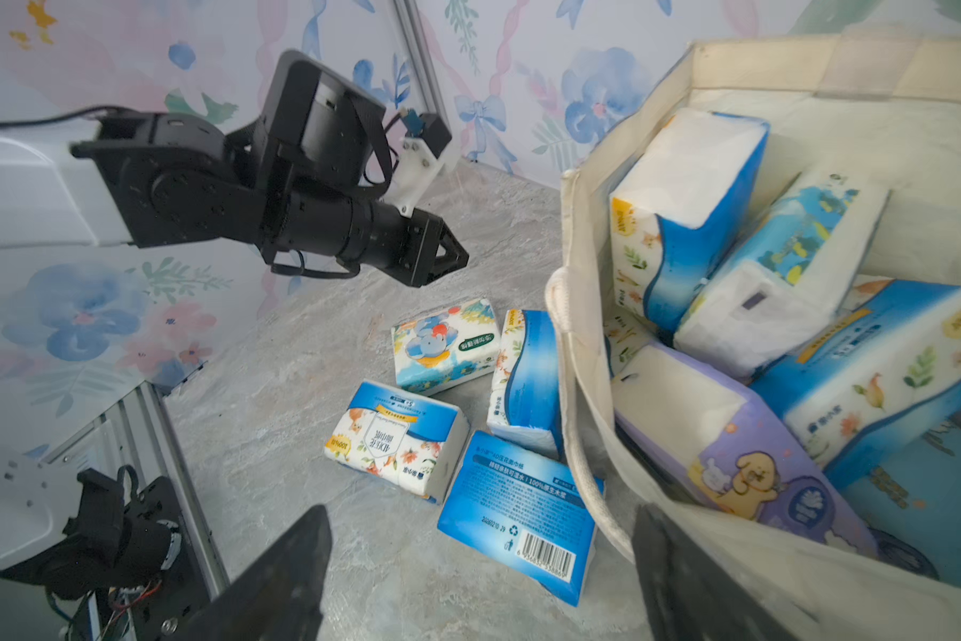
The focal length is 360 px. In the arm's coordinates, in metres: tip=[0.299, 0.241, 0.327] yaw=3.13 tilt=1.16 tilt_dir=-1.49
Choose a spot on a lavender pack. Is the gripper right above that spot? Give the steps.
Lavender pack: at (738, 455)
Going straight down, the gripper lands at: (556, 605)
Error right in the picture ≈ 0.106 m
Error up in the picture ≈ 0.045 m
Picture right, in the arm's axes = (cos(yaw), sin(yaw)) = (cos(3.13), sin(3.13)) = (-1.000, 0.012)
Picture up, in the arm's axes = (-sin(yaw), cos(yaw)) = (-0.012, -1.000)
Move = error right × picture right + error up × picture up = 0.106 × (-1.000, 0.012) + 0.045 × (-0.012, -1.000) = (-0.107, -0.044) m
Goal = tip + move = (0.299, 0.241) + (-0.107, -0.044) = (0.192, 0.197) m
Length of the move = √((-0.107)² + (-0.044)²) = 0.116 m
Lined up (within 0.02 m)? 0.116 ≥ 0.02, so no
